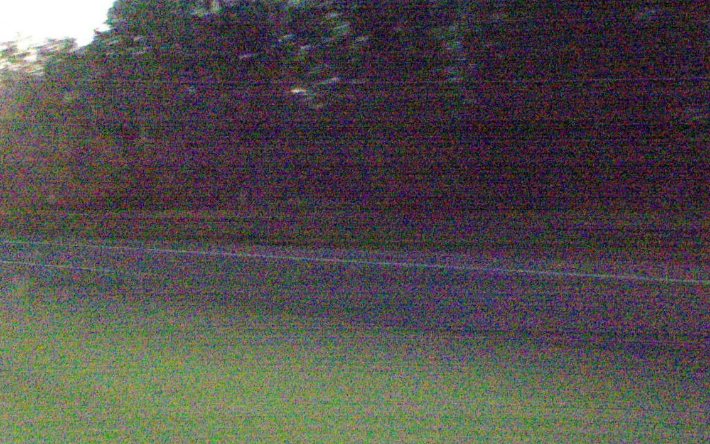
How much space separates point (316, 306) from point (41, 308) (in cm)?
373

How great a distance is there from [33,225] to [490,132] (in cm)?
4117

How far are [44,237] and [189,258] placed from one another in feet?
35.4

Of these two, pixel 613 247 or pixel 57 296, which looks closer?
pixel 57 296

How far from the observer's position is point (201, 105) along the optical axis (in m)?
50.4

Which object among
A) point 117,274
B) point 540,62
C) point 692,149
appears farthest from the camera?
point 692,149

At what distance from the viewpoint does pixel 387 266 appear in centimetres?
1330

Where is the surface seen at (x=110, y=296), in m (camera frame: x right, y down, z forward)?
(-3.72, 1.08, 9.27)

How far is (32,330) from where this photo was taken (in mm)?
6975

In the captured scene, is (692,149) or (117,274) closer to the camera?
(117,274)

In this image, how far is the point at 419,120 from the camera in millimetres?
27091

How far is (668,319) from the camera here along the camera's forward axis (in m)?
7.65

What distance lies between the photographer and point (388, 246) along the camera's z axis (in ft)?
60.2

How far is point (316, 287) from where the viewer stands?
1026cm

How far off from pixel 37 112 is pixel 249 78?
82.0 feet

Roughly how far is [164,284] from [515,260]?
7.95 meters

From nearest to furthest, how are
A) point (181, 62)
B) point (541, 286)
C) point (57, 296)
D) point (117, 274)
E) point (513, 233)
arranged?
point (57, 296), point (541, 286), point (117, 274), point (513, 233), point (181, 62)

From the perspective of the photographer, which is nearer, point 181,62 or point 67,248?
point 67,248

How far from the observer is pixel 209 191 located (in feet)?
163

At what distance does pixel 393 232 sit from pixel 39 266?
885 cm

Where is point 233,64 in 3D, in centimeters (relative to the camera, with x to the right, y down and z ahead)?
(-944, -1171, 4684)

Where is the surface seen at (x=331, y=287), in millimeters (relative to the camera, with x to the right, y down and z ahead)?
(-409, 1040, 10331)

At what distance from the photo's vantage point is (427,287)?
10.3 meters
